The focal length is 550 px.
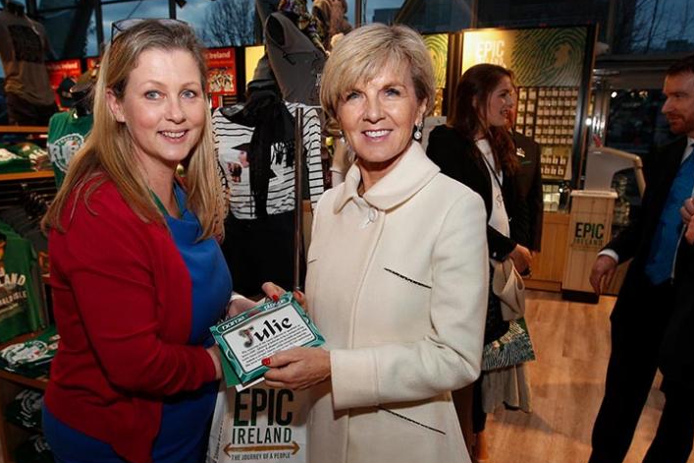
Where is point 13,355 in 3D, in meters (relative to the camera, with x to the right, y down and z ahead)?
(-1.61, 0.60, 2.54)

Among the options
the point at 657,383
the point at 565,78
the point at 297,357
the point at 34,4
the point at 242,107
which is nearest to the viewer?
the point at 297,357

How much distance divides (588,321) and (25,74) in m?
6.56

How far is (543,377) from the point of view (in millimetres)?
4248

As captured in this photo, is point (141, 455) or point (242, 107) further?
point (242, 107)

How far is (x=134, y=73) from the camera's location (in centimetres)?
122

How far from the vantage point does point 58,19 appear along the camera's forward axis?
41.1 feet

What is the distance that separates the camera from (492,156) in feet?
8.84

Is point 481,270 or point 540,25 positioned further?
point 540,25

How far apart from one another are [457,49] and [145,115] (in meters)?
6.75

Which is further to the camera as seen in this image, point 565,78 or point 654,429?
point 565,78

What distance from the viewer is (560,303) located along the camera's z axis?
6.22 metres

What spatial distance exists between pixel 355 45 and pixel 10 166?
12.6 feet

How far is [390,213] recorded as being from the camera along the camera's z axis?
1196mm

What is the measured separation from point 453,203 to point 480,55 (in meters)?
6.69

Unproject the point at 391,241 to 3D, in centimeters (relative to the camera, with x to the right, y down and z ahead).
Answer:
(9, 2, 117)

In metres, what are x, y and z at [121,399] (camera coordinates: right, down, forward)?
(-0.50, 0.38, 1.19)

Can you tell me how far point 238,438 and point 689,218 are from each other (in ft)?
5.18

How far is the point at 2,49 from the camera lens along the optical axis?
6115mm

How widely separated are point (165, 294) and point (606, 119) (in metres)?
8.62

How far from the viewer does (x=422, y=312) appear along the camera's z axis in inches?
46.5

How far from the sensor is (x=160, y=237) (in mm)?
1157

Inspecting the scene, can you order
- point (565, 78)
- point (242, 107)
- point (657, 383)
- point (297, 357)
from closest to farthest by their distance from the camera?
point (297, 357), point (242, 107), point (657, 383), point (565, 78)
